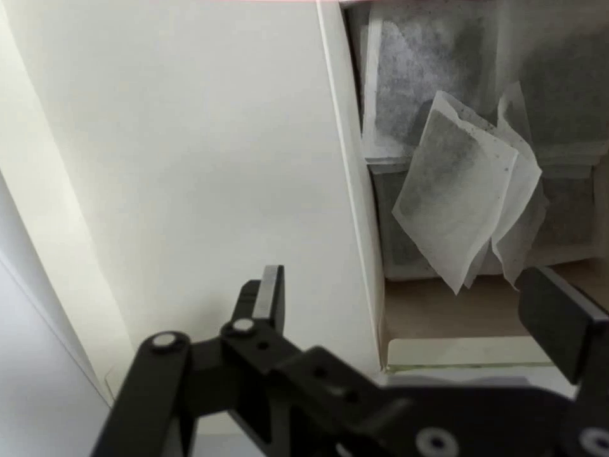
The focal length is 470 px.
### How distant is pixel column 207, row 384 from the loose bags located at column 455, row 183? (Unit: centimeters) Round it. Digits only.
15

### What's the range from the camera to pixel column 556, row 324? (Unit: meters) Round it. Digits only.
0.14

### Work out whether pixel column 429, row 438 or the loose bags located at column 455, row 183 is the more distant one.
loose bags located at column 455, row 183

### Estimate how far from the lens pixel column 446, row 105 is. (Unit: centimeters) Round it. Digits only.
22

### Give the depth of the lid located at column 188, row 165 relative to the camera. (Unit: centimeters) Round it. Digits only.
21

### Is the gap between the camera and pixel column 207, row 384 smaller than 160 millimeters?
yes

